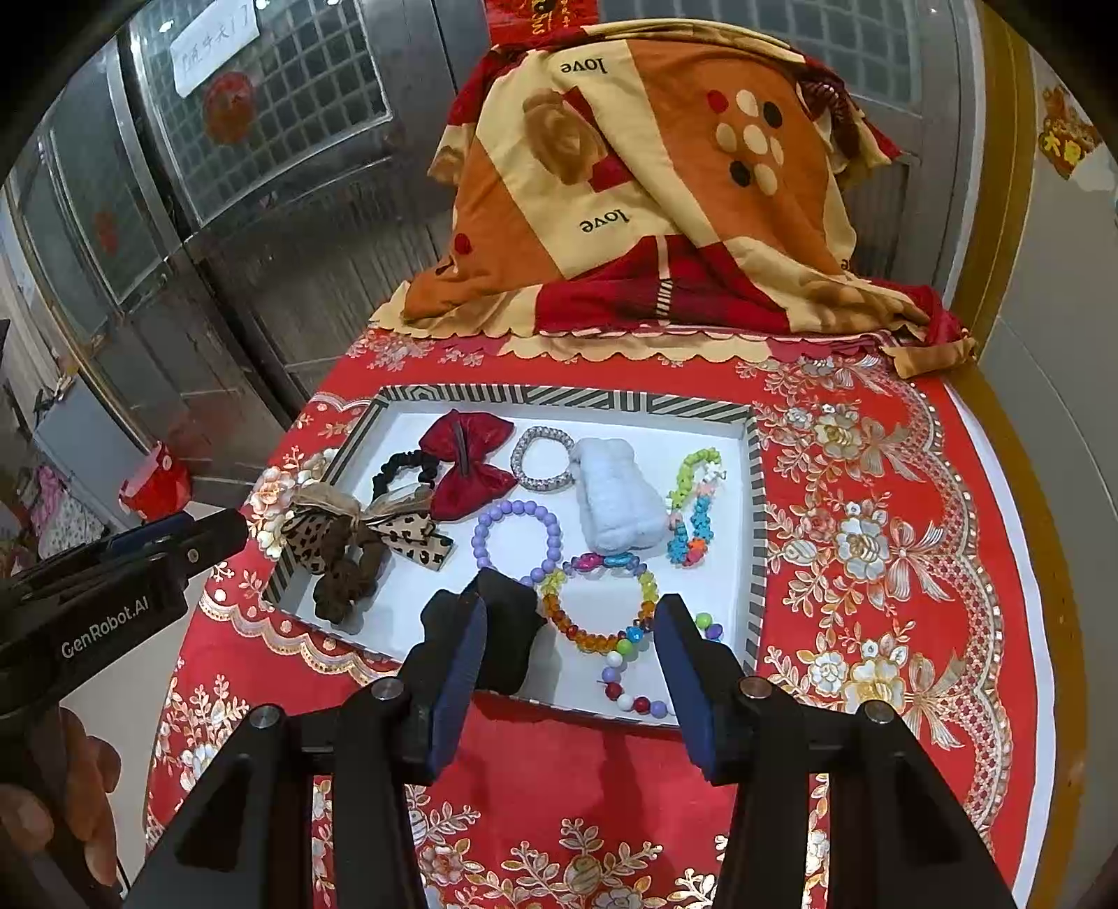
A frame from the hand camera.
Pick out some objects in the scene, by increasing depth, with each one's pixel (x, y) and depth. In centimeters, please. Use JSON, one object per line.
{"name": "colorful beaded bracelet", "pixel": [616, 660], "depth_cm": 23.3}
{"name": "colorful beaded bracelet", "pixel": [625, 640], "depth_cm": 23.6}
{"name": "white tray", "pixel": [728, 585], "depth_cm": 25.7}
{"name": "light blue plush scrunchie", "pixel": [620, 512], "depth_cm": 25.8}
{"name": "colorful beaded bracelet", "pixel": [683, 552], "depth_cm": 26.4}
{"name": "leopard print bow scrunchie", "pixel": [328, 534], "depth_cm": 29.5}
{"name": "purple beaded bracelet", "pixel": [497, 511], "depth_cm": 30.9}
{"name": "red bow hair clip", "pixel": [464, 440], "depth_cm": 33.7}
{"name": "black hair tie", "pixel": [427, 465], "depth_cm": 33.9}

